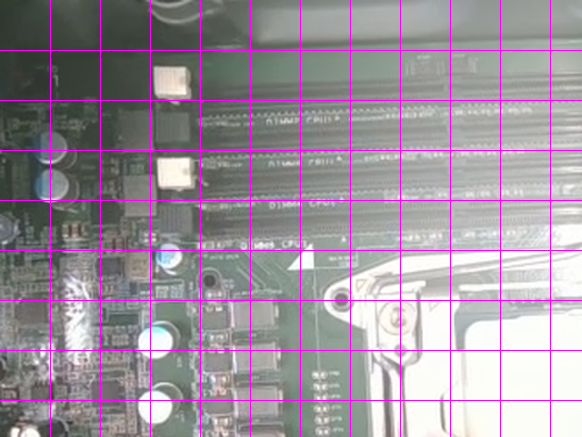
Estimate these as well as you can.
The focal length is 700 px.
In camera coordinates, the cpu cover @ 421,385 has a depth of 6.3 inches.
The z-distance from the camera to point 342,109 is 6.8 inches.
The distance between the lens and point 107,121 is 6.9 inches.
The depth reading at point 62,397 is 6.6 inches.
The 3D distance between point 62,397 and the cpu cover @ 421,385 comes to 3.4 inches.
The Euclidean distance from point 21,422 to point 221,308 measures 2.2 inches.
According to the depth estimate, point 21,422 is 6.6 inches from the camera.
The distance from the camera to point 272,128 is 6.7 inches.
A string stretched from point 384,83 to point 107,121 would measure 2.7 inches.
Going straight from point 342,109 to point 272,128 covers 0.7 inches.
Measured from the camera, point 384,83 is 6.7 inches away.
